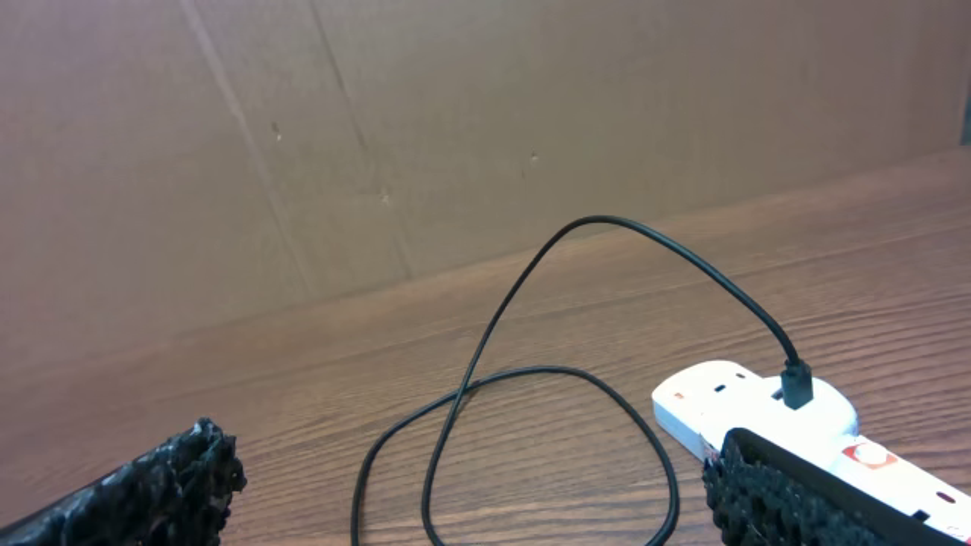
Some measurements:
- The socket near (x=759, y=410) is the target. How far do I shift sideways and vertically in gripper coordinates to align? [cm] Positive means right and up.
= 13.6, -9.1
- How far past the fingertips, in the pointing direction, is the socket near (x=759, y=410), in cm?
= 12.0
